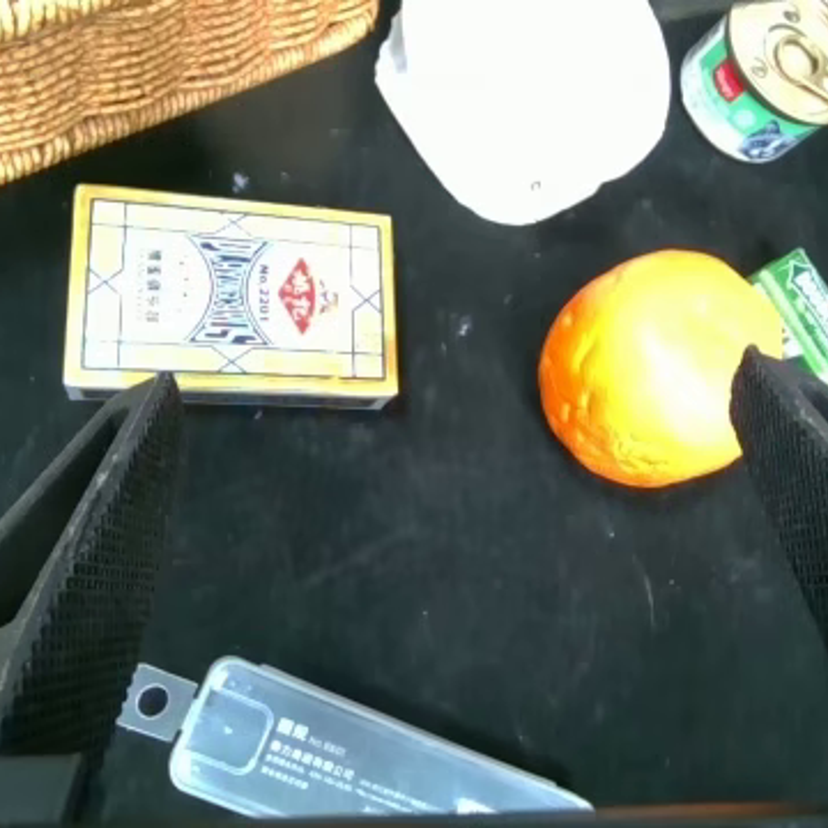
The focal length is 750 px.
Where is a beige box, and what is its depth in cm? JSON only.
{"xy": [233, 295], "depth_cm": 22.1}
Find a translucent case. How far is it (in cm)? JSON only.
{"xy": [366, 748], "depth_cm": 20.6}
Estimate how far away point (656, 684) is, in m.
0.246
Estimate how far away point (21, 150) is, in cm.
21.8
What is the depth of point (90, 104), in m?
0.218
